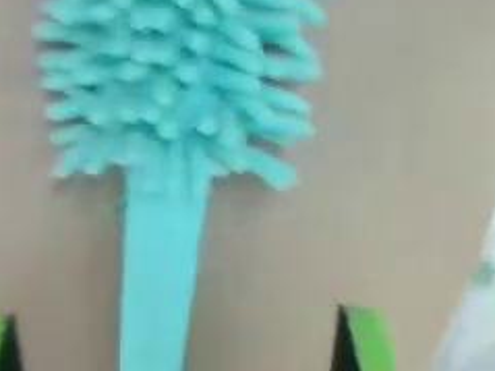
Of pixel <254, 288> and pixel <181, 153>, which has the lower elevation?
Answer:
Pixel <254, 288>
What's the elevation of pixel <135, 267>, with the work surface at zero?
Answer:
1.8cm
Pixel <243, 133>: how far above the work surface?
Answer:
1.8cm
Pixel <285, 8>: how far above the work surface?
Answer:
2.2cm
